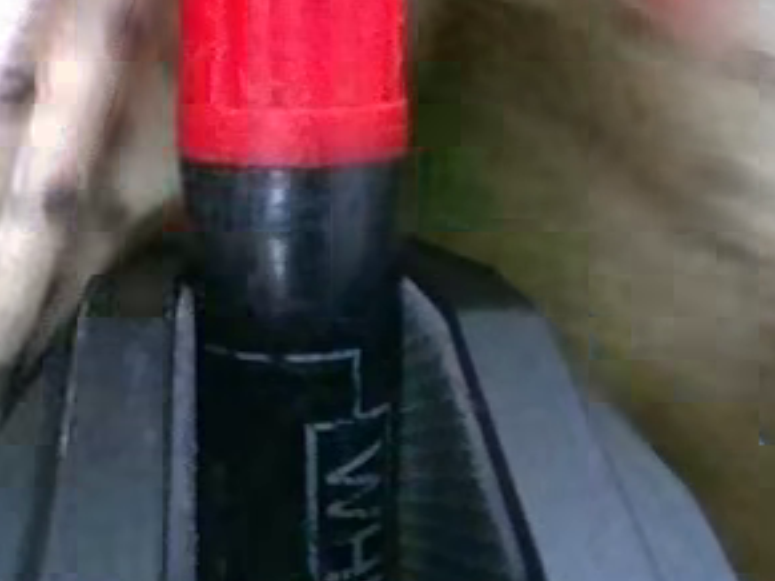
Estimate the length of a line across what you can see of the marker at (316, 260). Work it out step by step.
Actual size ~ 1.7 cm
Edges: (196, 262), (399, 260)
Apparent size = sqrt((399 - 196)**2 + (262 - 260)**2) = 203 px
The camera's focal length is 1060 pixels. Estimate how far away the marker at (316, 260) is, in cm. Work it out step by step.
Depth = focal length * actual size / apparent size = 1060 * 1.7 / 203 = 8.9 cm
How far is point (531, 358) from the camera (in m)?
0.07
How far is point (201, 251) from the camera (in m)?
0.09
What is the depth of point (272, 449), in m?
0.08
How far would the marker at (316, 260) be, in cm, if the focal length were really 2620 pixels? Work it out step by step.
Depth = focal length * actual size / apparent size = 2620 * 1.7 / 203 = 21.9 cm
